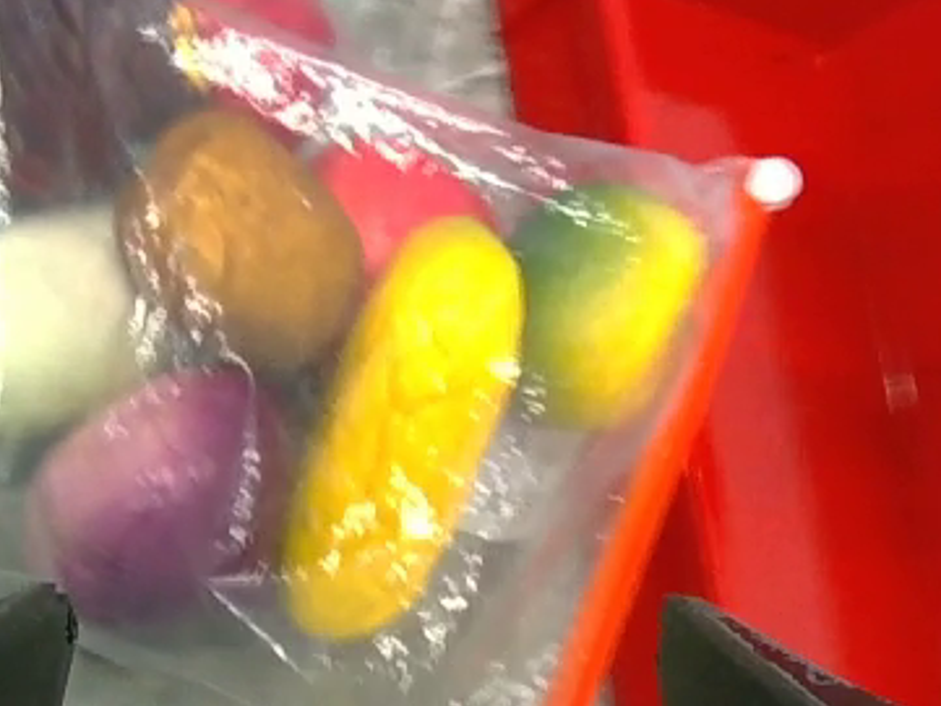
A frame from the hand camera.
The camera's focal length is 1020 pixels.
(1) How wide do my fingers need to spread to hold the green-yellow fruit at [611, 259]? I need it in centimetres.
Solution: Just about 4.6 centimetres.
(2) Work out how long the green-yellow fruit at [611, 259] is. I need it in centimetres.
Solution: Looks like 6.7 centimetres.
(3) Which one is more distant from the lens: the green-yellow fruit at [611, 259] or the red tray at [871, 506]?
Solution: That's the red tray.
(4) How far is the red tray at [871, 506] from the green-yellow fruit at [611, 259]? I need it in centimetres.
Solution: approx 30.9 centimetres
